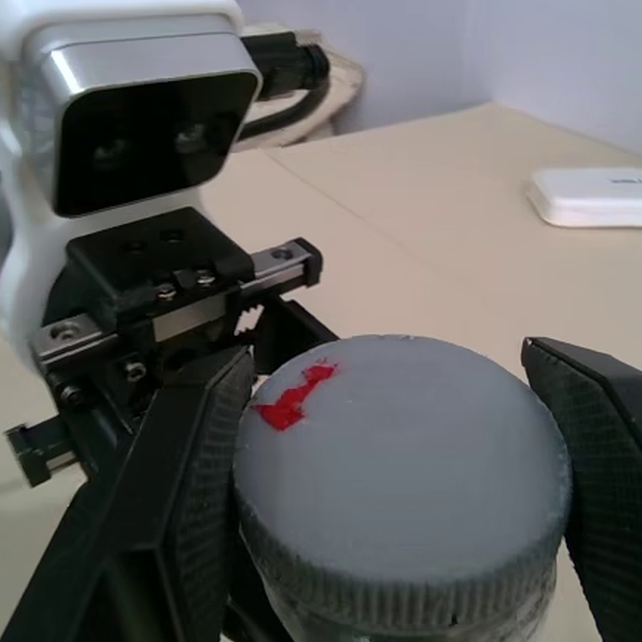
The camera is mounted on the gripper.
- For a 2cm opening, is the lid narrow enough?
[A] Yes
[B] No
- B
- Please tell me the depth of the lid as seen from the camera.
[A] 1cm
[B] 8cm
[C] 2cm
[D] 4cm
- B
